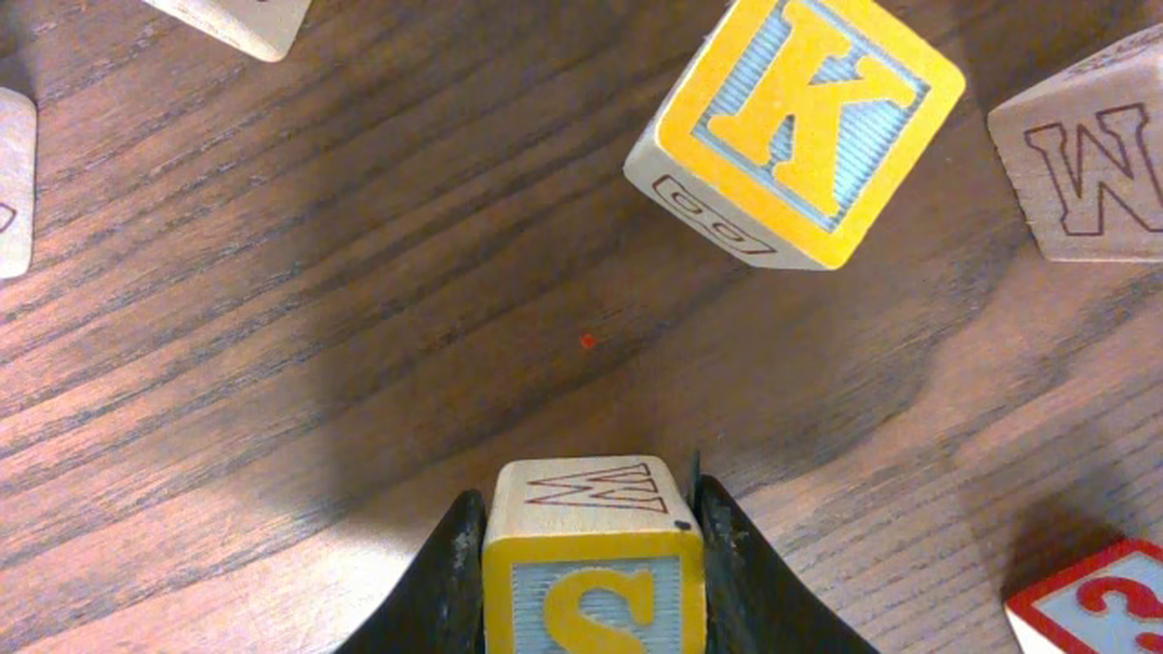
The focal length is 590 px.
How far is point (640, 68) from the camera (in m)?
0.100
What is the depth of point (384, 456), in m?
0.105
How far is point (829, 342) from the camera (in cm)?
10.7
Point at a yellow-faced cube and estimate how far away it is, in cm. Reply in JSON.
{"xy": [595, 589], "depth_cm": 7.8}
